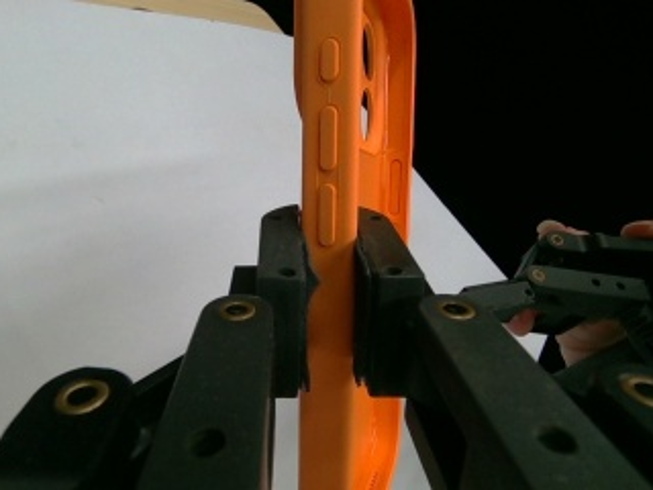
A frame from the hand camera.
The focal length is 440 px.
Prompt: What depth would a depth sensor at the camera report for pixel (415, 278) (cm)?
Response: around 8.2 centimetres

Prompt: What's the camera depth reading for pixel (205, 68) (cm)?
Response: around 40.9 centimetres

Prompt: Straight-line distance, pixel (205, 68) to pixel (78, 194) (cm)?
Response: around 21.3 centimetres

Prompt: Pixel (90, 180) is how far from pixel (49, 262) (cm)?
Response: around 6.4 centimetres

